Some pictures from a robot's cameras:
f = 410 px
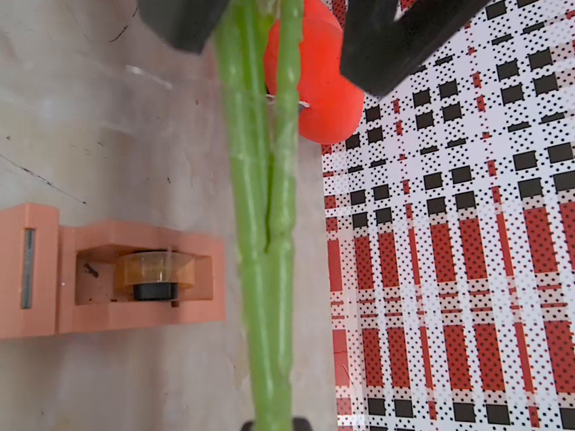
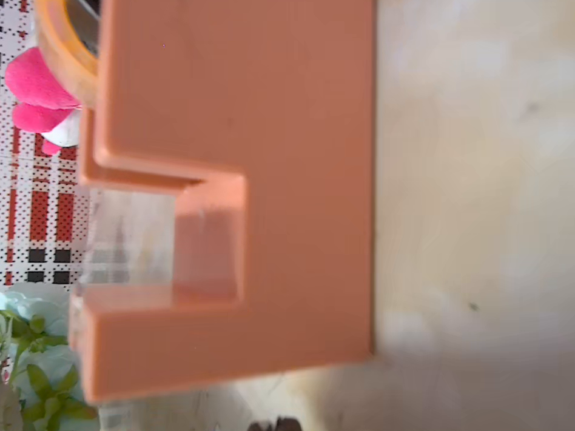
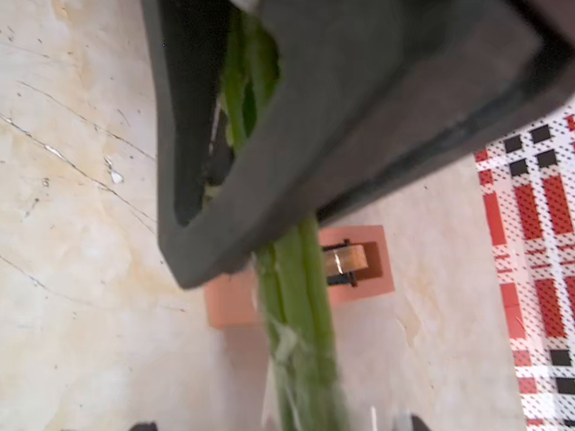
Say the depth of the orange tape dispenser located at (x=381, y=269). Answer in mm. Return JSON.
{"value_mm": 278}

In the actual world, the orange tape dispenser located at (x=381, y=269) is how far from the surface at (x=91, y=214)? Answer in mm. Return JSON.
{"value_mm": 184}

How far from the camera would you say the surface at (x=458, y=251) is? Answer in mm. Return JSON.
{"value_mm": 464}

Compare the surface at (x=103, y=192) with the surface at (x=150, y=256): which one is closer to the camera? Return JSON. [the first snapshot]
{"value": "surface at (x=150, y=256)"}

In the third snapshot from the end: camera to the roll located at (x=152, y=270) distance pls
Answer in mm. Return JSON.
{"value_mm": 189}

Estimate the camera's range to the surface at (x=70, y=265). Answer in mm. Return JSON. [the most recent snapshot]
{"value_mm": 205}

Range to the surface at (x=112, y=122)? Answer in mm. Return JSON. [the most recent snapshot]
{"value_mm": 237}

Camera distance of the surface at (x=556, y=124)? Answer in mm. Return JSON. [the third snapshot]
{"value_mm": 515}

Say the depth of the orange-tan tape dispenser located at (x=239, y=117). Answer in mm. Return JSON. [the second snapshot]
{"value_mm": 73}

